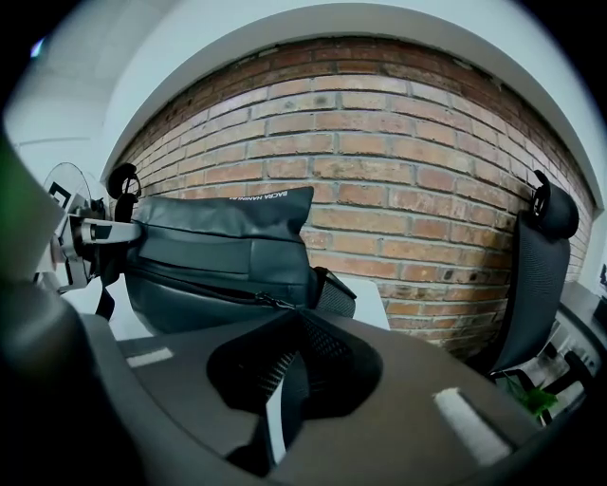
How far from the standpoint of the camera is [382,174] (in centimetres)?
28.1

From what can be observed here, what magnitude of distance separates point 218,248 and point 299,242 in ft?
0.273

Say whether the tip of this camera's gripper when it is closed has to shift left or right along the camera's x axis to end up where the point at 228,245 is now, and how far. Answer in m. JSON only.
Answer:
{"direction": "left", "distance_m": 0.069}

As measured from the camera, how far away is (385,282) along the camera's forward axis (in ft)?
1.127

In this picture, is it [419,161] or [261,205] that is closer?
[261,205]

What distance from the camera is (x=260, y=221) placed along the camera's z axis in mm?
136

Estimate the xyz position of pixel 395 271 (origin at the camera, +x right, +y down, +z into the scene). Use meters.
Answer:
(0.239, 0.079, 0.329)

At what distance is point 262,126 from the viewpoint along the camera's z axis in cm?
31.7

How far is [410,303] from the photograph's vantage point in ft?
1.109

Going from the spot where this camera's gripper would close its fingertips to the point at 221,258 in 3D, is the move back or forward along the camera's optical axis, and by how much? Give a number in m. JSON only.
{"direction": "forward", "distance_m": 0.023}

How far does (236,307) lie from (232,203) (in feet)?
0.387

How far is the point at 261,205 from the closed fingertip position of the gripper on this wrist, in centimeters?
11.1

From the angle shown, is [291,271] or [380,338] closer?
[380,338]

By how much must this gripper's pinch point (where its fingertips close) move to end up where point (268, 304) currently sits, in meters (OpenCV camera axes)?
(-0.024, 0.004, 0.013)

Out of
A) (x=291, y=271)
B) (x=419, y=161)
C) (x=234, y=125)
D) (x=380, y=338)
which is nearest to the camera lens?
(x=380, y=338)

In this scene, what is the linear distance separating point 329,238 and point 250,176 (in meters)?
0.273

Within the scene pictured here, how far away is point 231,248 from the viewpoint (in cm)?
13.1

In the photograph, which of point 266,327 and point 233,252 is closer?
point 266,327

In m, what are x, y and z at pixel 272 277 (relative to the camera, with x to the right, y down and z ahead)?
(-0.027, 0.032, 0.121)

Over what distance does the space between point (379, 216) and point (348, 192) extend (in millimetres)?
93

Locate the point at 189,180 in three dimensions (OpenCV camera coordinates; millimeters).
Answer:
(-428, -224, 426)

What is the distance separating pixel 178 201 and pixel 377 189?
38.3 cm

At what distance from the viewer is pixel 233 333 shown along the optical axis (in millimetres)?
65

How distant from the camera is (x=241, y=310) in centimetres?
12.1

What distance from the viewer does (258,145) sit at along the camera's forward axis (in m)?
0.334

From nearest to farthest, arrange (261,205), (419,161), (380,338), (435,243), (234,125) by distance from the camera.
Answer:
(380,338) < (261,205) < (419,161) < (435,243) < (234,125)

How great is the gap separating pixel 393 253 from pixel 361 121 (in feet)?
1.064
